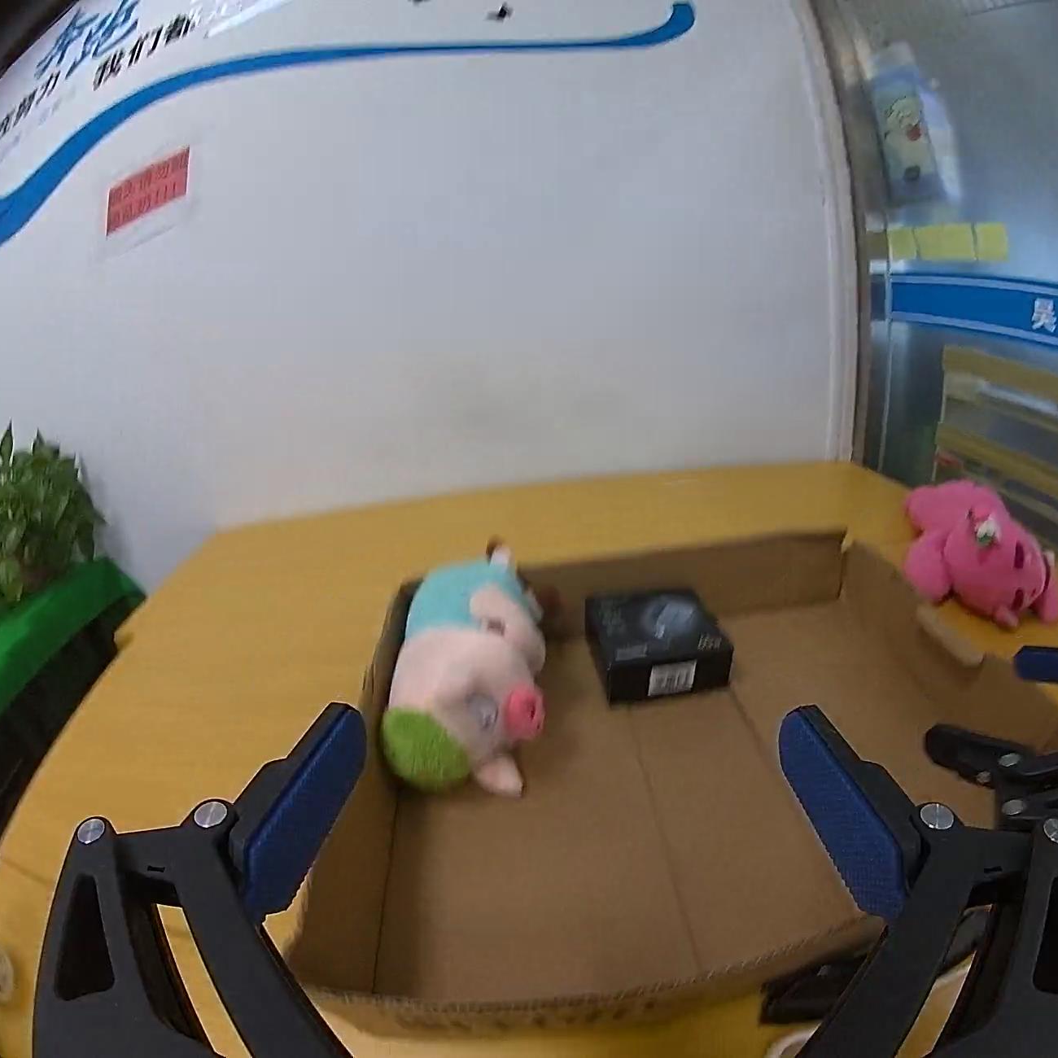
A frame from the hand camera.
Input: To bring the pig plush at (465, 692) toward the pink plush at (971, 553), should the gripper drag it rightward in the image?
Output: yes
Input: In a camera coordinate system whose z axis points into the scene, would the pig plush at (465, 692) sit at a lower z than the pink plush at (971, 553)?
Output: yes
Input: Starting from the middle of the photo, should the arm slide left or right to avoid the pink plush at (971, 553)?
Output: left
